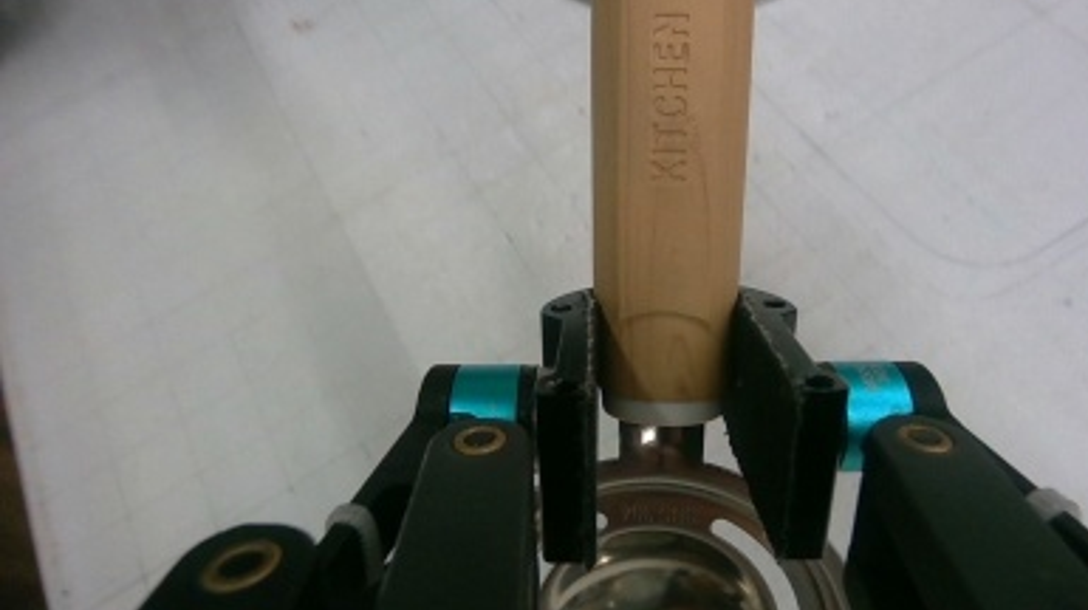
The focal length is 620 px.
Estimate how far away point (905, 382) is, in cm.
7.9
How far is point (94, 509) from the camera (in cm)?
18.5
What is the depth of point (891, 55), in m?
0.217
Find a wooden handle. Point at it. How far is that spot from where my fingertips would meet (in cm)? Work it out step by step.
Where the fingertips would meet: at (647, 354), depth ≈ 11.2 cm
Wooden handle: at (671, 26), depth ≈ 8.9 cm
Ahead = object depth - fingertip depth = 8.9 - 11.2 = -2.3 cm
Right of the fingertips ≈ 0.2 cm
Down from the fingertips ≈ -4.9 cm
Total distance = sqrt(ahead^2 + right^2 + down^2) = sqrt((-2.3)^2 + 0.2^2 + (-4.9)^2) = 5.4 cm
